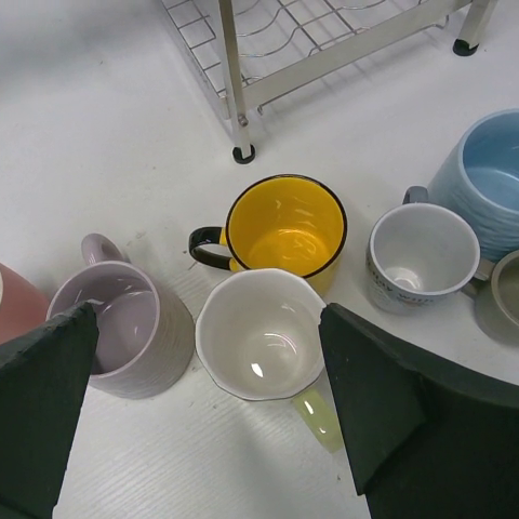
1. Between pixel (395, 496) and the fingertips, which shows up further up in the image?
The fingertips.
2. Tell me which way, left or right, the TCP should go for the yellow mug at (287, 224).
Right.
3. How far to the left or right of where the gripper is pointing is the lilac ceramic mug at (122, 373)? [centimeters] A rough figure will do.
6 cm left.
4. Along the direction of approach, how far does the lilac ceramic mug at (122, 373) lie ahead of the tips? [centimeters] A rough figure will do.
4 cm.
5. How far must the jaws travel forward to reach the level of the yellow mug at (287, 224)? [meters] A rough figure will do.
0.19 m.
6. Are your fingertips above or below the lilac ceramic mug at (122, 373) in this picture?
Above.
